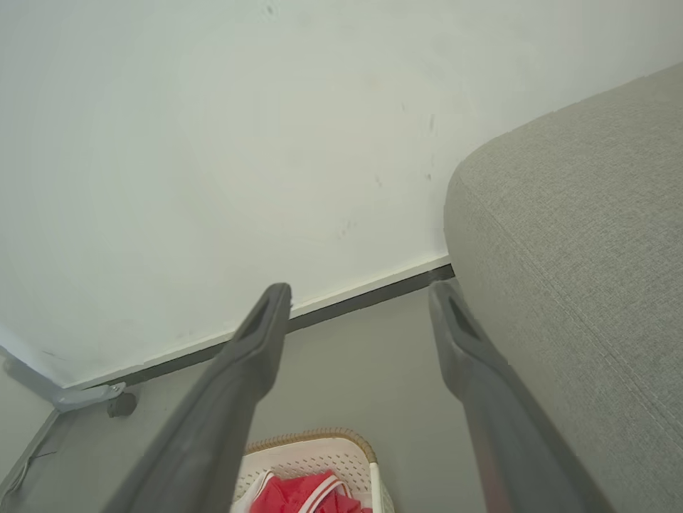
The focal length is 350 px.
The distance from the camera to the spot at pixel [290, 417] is 66 cm.
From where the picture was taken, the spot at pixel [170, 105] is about 60 cm away.
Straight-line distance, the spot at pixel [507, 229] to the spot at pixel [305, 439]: 37 cm.
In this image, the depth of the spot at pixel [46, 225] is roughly 71 cm.
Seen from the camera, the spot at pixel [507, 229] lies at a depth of 34 cm.
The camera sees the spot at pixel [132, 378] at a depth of 92 cm.
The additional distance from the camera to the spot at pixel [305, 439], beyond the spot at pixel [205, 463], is 40 cm.
